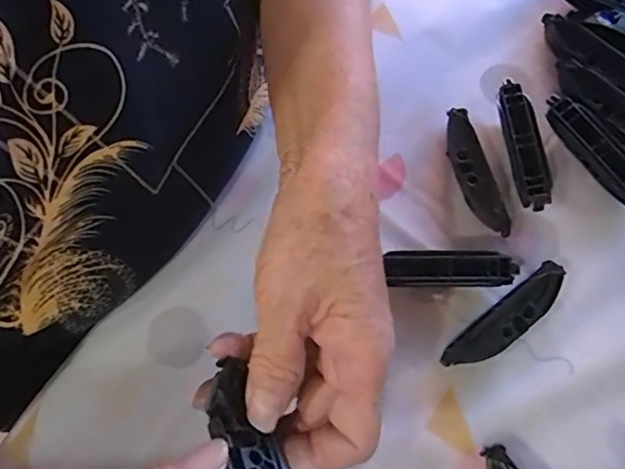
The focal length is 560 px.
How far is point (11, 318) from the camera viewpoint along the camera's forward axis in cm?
30.5

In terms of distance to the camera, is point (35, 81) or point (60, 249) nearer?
point (35, 81)

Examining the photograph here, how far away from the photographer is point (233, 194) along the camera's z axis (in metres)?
0.342

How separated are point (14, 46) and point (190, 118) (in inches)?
3.41

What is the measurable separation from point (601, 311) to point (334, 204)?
0.174m

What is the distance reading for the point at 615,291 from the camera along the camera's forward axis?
30.1cm

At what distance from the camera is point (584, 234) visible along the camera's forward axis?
0.315 m

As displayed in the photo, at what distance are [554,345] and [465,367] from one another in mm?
50

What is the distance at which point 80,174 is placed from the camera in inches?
10.34

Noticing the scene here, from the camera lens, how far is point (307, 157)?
23.9 cm

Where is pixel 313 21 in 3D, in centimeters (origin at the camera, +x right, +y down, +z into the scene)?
(0.1, -10.1, 26.0)

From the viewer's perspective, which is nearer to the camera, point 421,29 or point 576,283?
point 576,283

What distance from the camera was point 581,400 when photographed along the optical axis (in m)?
0.291

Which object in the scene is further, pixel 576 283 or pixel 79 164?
pixel 576 283

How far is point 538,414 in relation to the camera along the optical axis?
0.292 m

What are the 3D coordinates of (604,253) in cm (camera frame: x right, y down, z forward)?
(16.7, 1.0, 30.9)

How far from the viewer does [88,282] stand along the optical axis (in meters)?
0.303

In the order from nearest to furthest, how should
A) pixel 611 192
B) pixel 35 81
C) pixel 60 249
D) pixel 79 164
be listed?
pixel 35 81 < pixel 79 164 < pixel 60 249 < pixel 611 192

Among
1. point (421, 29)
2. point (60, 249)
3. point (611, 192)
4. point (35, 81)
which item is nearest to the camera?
point (35, 81)

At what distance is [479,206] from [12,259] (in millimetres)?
239

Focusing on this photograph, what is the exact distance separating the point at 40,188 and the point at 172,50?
8.5 centimetres

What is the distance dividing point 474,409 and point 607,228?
0.129 meters

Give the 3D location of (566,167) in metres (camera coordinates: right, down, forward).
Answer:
(0.156, -0.041, 0.332)
